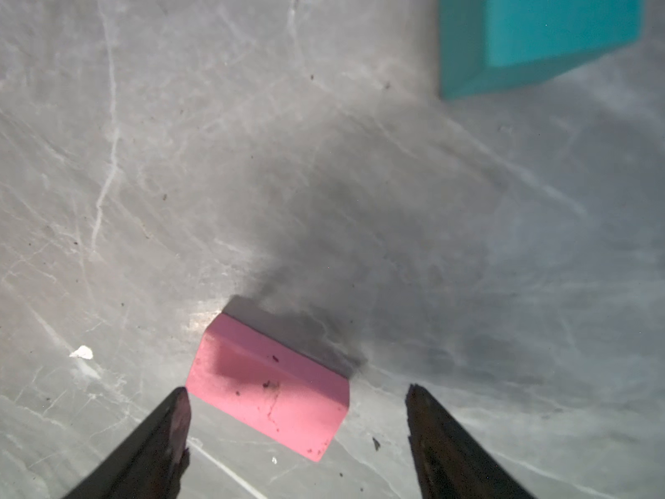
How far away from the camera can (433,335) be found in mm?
113

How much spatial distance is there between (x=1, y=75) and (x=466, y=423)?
0.748 feet

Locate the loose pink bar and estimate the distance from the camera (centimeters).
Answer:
(267, 385), 10.4 centimeters

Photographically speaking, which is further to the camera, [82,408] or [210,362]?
[82,408]

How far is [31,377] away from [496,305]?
8.70 inches

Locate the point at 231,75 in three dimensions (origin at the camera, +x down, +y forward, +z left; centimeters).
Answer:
(-5.7, 9.3, 3.6)

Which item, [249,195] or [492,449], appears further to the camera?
[492,449]

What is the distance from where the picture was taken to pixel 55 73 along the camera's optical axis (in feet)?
0.308

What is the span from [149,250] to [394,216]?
100mm

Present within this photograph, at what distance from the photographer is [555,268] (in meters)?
0.105

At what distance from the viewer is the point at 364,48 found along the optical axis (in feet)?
0.296

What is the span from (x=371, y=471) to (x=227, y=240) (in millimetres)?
115

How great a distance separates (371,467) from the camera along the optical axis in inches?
5.10

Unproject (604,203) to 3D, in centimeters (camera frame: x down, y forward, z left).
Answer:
(-1.4, 10.0, -8.5)

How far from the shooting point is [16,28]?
90 mm

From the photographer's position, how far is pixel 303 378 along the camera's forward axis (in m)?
0.106

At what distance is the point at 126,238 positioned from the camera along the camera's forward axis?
0.357ft

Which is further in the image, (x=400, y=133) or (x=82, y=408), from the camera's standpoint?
(x=82, y=408)
